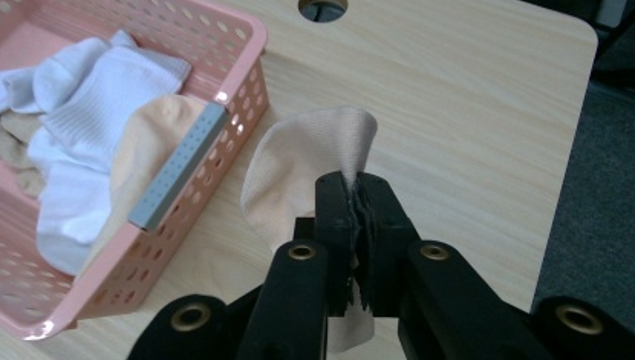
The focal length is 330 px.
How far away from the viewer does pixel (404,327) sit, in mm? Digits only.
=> 77
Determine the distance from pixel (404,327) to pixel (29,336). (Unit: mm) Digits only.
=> 169
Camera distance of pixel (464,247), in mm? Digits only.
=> 240
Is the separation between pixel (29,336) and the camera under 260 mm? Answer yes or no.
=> Yes.
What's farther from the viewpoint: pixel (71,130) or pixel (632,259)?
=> pixel (632,259)
